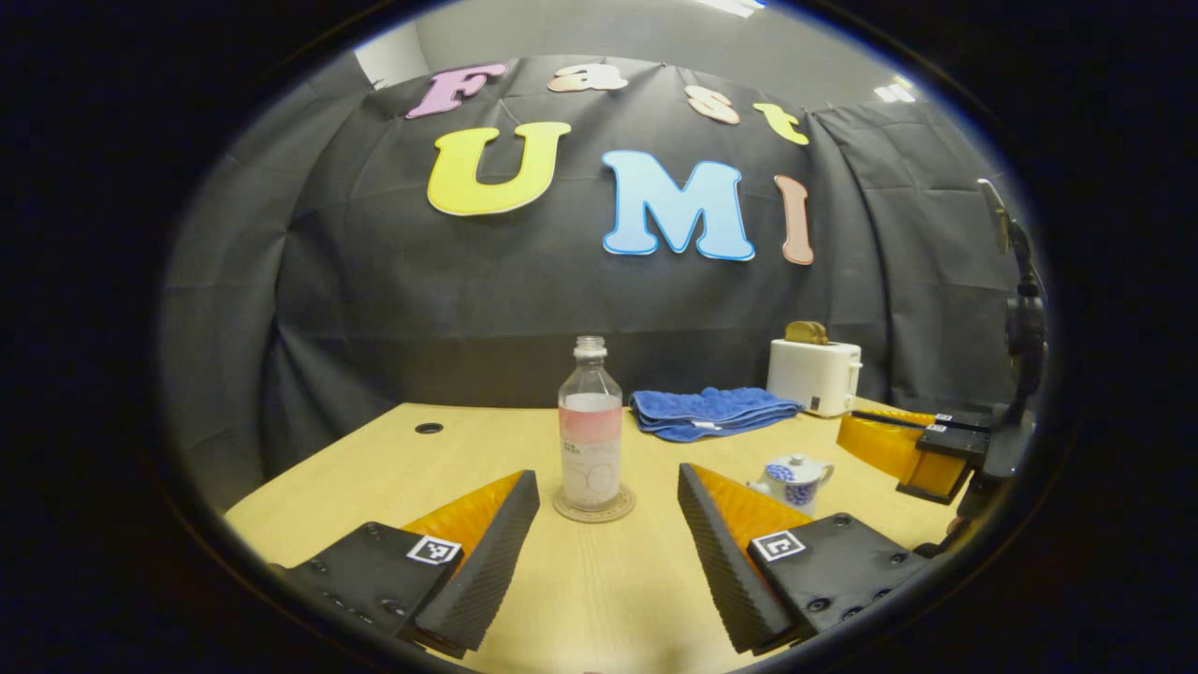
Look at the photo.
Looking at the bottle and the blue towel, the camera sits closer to the bottle.
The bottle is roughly 58 millimetres across.
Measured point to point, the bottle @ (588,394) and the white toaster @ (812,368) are 547 millimetres apart.
